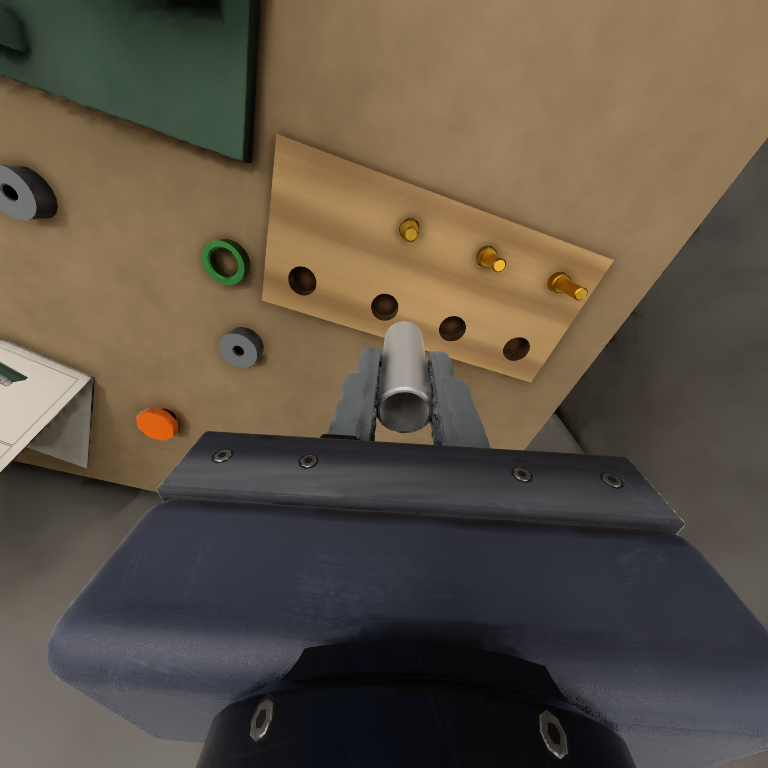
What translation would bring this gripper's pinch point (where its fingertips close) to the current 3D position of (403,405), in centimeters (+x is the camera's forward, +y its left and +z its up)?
(-1.2, 0.1, -2.1)

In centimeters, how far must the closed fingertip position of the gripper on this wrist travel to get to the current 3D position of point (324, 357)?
19.7

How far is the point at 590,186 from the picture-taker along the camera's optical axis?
248 mm

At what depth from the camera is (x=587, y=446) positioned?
3.393 feet

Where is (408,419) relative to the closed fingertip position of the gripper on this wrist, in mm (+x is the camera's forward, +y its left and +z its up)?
(-22, -1, -27)

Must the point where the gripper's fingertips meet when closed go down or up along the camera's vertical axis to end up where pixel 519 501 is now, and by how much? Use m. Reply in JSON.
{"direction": "down", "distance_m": 0.035}

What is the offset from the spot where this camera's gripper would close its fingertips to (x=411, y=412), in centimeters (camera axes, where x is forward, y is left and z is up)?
(-1.9, -0.2, -2.4)

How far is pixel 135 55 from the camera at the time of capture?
8.09 inches

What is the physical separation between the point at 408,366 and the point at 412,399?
0.074 ft

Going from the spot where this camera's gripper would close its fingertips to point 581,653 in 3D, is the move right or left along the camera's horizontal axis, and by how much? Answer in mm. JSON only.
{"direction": "right", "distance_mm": 17}

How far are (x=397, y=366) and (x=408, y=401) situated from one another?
2.3 centimetres

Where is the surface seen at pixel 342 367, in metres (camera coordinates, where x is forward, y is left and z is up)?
(0.349, 0.048, 0.019)

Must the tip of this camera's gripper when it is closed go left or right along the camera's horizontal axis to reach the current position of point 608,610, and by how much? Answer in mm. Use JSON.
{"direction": "right", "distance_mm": 24}

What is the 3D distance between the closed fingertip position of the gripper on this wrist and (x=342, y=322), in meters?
0.152

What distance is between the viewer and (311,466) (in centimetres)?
7.0

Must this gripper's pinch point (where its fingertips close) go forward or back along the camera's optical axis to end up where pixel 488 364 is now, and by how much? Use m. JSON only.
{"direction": "forward", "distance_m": 0.151}

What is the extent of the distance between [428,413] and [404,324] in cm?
7.5

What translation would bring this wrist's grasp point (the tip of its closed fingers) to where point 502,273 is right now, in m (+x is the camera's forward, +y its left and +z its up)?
(0.103, -0.094, 0.088)

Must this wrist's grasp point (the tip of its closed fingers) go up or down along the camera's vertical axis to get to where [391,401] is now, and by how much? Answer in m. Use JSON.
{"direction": "down", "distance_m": 0.019}

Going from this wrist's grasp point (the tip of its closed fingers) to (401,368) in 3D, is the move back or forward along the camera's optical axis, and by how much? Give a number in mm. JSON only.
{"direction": "back", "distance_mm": 27}
